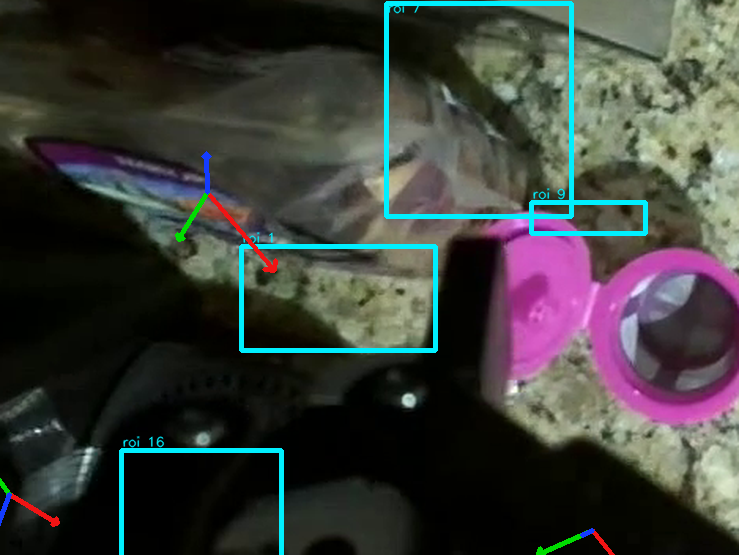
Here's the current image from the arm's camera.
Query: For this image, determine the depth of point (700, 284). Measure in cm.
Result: Its depth is about 36.8 centimeters.
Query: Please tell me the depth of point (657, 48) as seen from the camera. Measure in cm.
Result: It's about 33.5 centimeters away.
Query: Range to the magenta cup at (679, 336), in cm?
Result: About 39.0 centimeters from the camera.
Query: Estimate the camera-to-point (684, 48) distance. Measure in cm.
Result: 38.3 centimeters.
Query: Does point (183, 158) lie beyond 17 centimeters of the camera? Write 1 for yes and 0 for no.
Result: 1
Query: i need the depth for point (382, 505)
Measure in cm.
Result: It's roughly 11.5 centimeters from the lens.
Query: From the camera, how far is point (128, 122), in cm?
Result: Somewhere near 28.6 centimeters.
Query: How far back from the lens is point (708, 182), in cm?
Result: 38.8 centimeters from the camera.
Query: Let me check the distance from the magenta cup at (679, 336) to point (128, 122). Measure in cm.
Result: I'd say 20.0 centimeters.
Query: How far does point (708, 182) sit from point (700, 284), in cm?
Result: approx 4.2 centimeters
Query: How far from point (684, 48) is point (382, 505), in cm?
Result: Somewhere around 30.5 centimeters.
